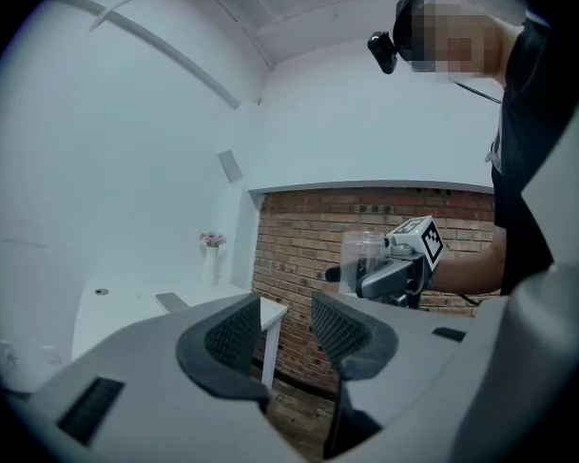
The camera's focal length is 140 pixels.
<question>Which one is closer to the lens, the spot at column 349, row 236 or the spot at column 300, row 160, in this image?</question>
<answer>the spot at column 349, row 236</answer>
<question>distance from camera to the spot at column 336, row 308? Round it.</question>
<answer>approximately 9 cm</answer>
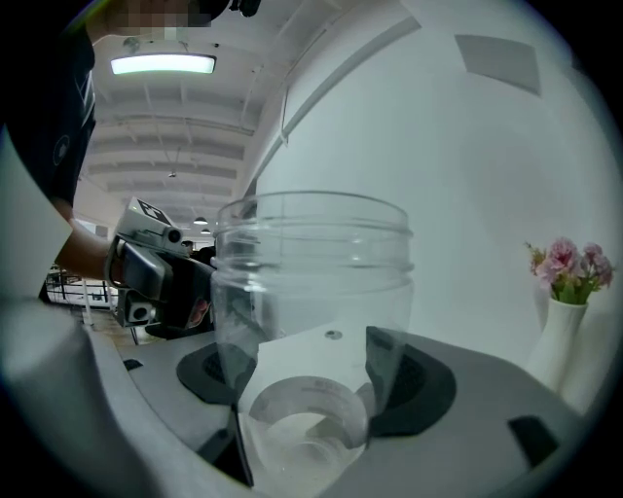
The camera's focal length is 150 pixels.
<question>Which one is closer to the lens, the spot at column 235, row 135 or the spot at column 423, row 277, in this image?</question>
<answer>the spot at column 423, row 277</answer>
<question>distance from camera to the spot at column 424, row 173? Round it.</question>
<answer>approximately 35 cm</answer>
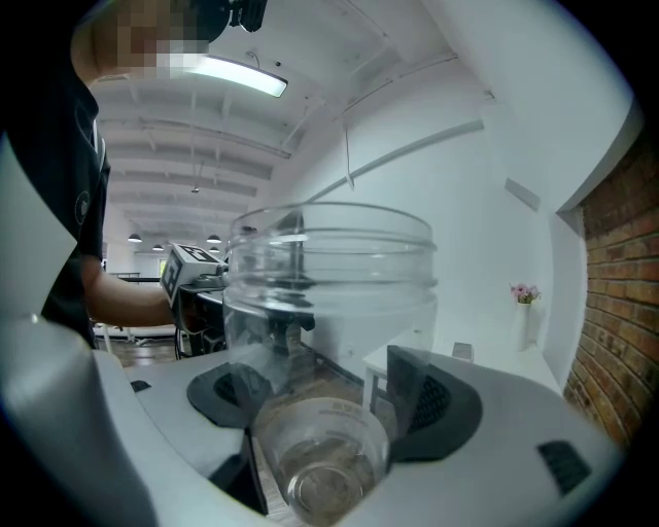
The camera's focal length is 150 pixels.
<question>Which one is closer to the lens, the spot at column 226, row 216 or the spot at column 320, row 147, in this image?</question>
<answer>the spot at column 320, row 147</answer>
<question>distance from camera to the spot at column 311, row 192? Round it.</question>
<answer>approximately 202 cm</answer>
